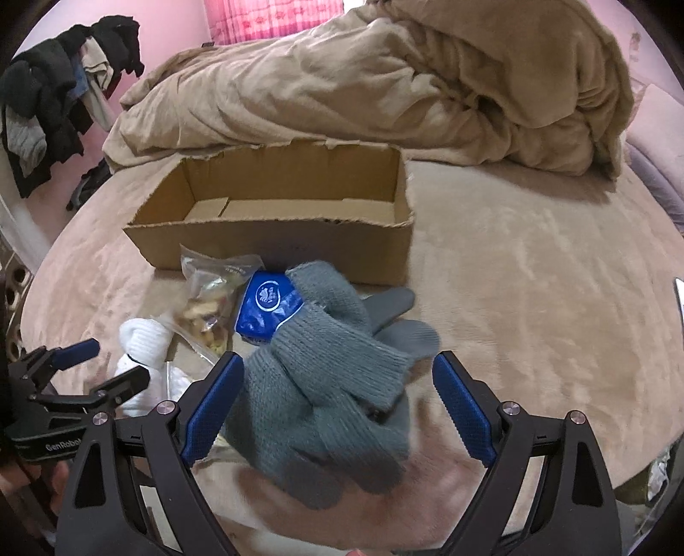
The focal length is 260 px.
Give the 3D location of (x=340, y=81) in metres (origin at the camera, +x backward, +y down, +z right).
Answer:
(-0.284, -0.271, 0.004)

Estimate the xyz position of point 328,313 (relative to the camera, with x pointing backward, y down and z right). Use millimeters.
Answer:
(-140, 17, -5)

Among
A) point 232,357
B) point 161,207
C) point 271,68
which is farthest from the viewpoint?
point 271,68

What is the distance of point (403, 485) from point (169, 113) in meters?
0.67

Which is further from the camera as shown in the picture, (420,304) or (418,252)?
(418,252)

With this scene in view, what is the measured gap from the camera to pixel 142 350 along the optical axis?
0.16 metres

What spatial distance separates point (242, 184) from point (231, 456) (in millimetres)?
272

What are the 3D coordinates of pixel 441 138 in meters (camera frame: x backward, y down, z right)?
(-0.331, -0.212, 0.155)

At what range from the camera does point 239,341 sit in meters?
0.19

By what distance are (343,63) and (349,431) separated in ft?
1.32

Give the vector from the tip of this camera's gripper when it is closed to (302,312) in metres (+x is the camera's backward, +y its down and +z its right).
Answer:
(-0.006, -0.020, -0.020)

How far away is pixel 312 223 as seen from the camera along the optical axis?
16.0 cm

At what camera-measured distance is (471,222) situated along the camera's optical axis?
258mm

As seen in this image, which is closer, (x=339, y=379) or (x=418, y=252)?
(x=339, y=379)

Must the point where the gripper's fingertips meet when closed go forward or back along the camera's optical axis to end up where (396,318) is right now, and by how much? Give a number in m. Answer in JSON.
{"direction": "forward", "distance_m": 0.026}

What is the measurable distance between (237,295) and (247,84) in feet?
1.21

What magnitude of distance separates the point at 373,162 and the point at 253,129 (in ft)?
0.80

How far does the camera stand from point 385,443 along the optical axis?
4.62 inches

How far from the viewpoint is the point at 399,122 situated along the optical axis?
1.048 ft

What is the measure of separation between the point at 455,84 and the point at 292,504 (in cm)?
53.7

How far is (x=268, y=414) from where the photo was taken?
11.4 centimetres

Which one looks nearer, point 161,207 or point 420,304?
point 420,304

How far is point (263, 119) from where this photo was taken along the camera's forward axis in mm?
357

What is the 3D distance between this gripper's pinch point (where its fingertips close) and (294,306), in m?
0.07

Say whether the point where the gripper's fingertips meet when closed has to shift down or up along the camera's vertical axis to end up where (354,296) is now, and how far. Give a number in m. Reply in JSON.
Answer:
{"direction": "up", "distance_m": 0.027}

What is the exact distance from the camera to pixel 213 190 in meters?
0.28

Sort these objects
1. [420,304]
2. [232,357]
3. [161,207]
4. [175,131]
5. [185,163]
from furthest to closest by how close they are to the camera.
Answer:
[175,131], [185,163], [161,207], [420,304], [232,357]
